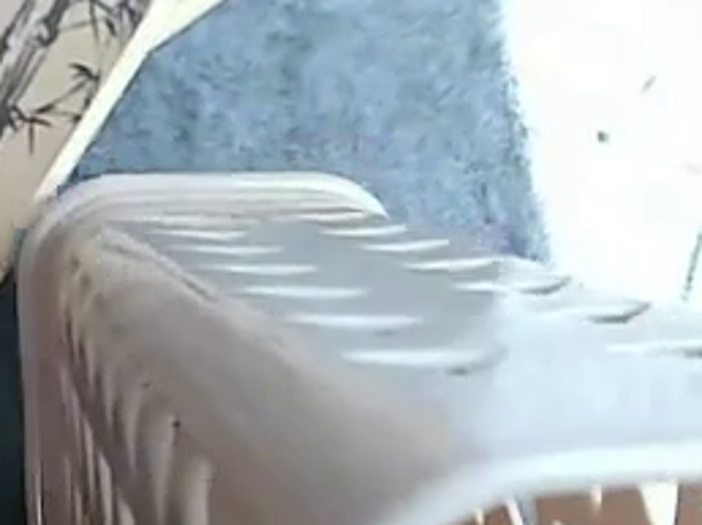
Which is more close to camera, point x=613, y=205 or point x=25, y=281?
a: point x=25, y=281
b: point x=613, y=205
a
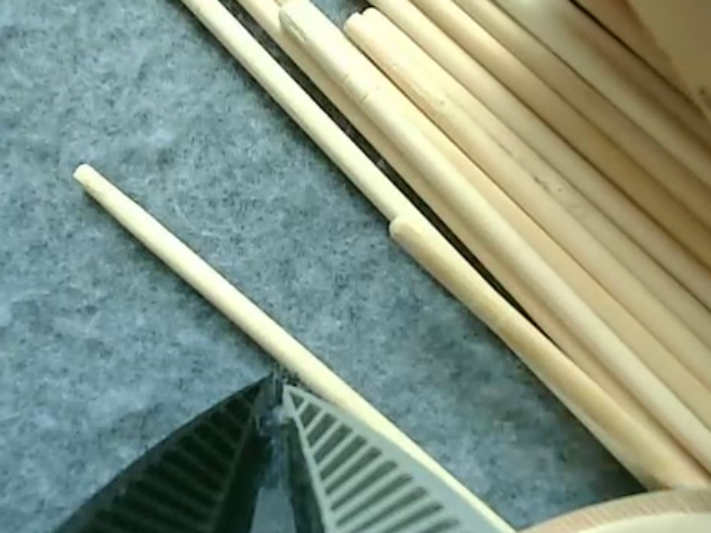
Which is more close to camera, point x=289, y=418 or point x=342, y=104?
a: point x=289, y=418
b: point x=342, y=104
a
